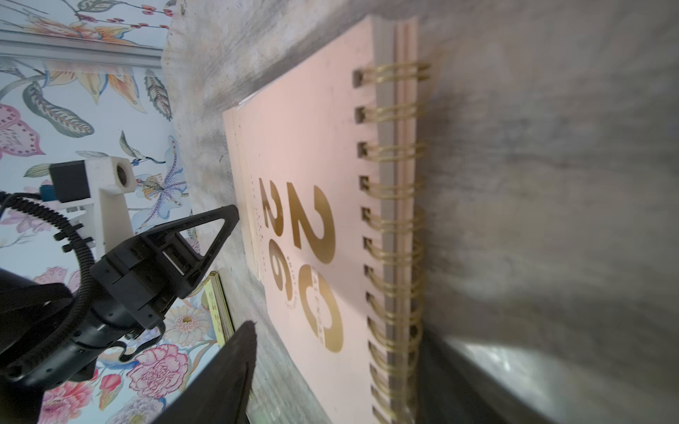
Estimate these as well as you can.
<question>The ribbed black hose at <83, 293> on the left side of the tool?</question>
<answer>Yes.</answer>
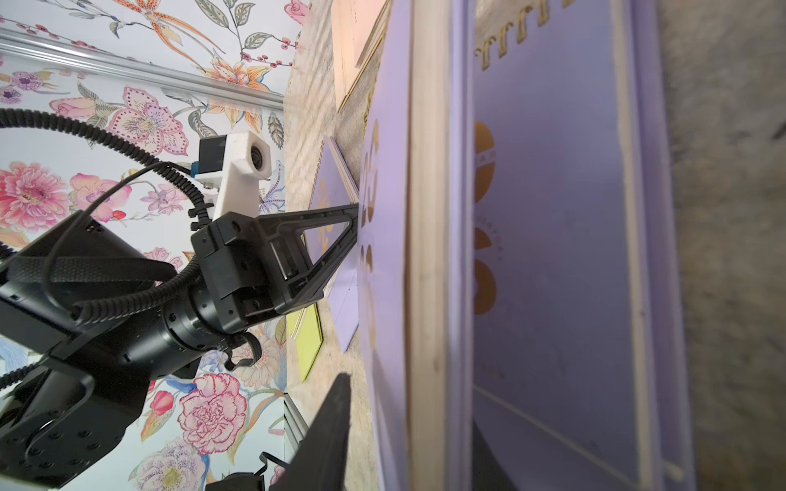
<question>The ribbed black hose at <91, 311> on the left side of the tool?</question>
<answer>Yes.</answer>
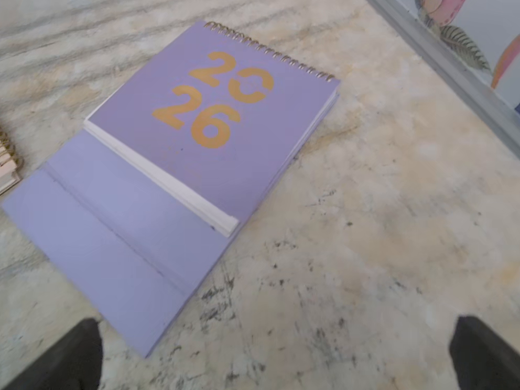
<question>The gold spiral at <217, 26> on the left side of the tool?</question>
<answer>Yes.</answer>
